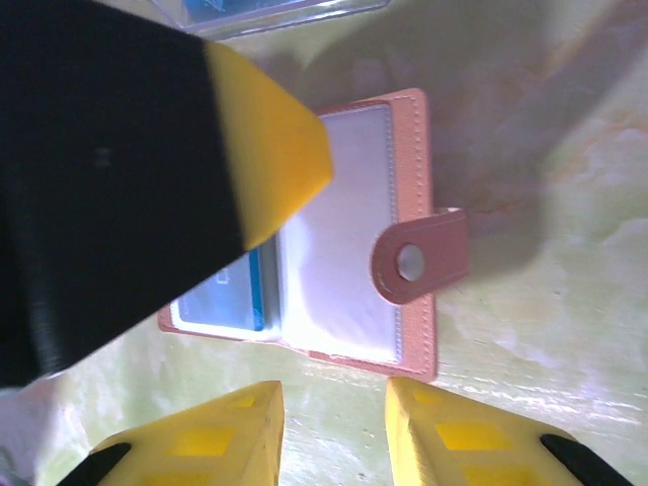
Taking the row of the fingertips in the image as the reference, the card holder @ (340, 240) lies above it.
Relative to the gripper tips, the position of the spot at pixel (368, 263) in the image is higher.
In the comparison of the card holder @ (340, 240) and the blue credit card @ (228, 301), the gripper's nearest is the card holder.
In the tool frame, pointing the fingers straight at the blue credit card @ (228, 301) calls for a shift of 0.049 m left and 0.032 m down.
